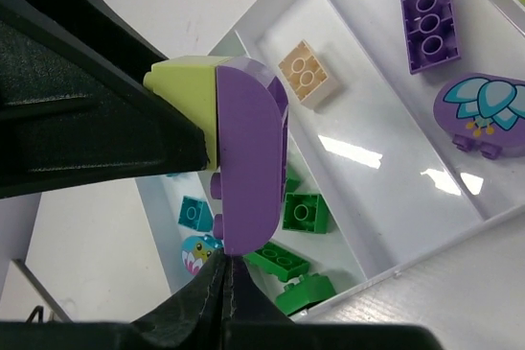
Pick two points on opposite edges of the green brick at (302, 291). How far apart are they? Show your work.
Actual size ≈ 1.9 cm
Opposite edges: (299, 282), (309, 306)
Size in pixels = √((309 − 299)² + (306 − 282)²) = 26 px
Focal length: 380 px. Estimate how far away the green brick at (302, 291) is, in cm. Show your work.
Depth = focal length × actual size ÷ size in pixels = 380 × 1.9 ÷ 26 = 27.8 cm
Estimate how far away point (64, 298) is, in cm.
59.4
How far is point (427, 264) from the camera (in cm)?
26.8
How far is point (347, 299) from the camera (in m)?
0.30
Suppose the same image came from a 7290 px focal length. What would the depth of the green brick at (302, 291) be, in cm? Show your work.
Depth = focal length × actual size ÷ size in pixels = 7290 × 1.9 ÷ 26 = 532.7 cm
